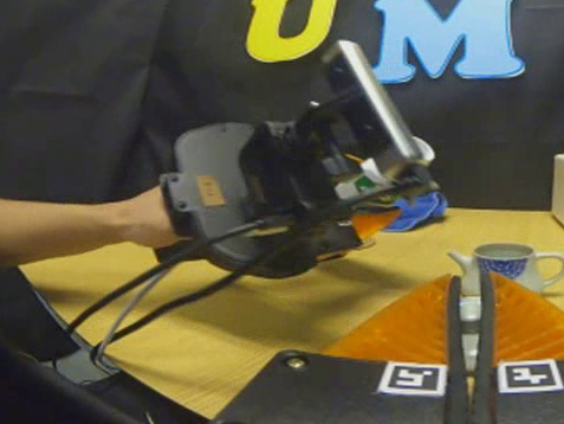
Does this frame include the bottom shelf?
nope
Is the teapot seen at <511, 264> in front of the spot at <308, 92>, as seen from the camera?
yep
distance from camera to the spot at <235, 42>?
101.8 centimetres
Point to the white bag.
not in this picture
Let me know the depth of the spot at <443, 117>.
71.4 centimetres
